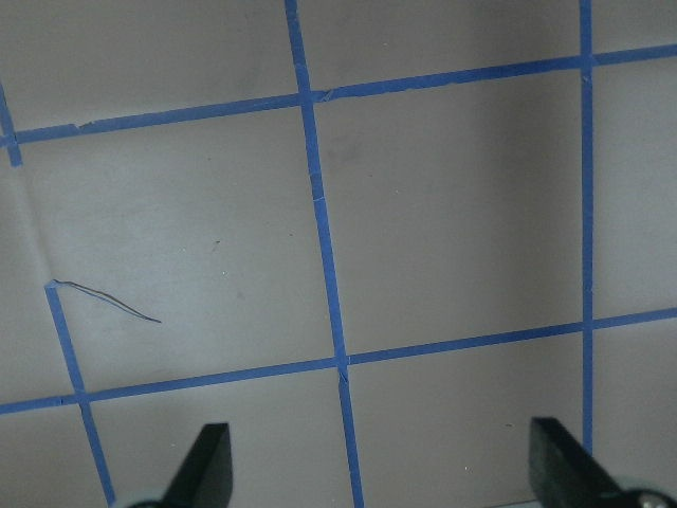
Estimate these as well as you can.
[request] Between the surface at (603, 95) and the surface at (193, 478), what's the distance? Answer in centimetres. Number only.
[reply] 44.4
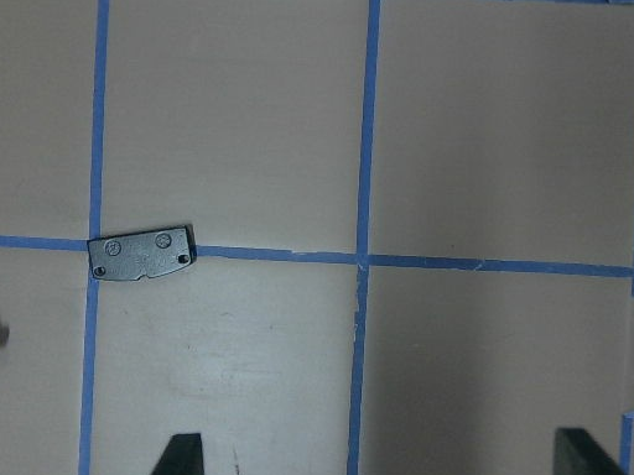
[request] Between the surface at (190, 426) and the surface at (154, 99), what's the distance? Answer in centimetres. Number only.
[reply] 29.4
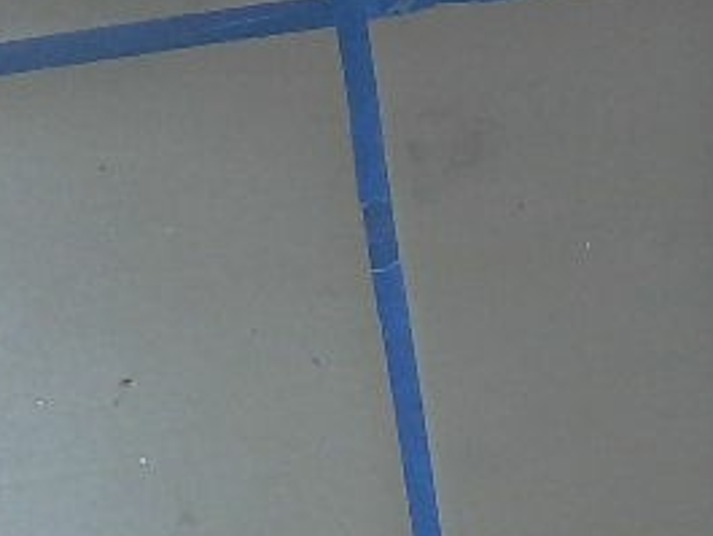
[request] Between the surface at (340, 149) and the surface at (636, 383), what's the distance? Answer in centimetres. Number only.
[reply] 13.0
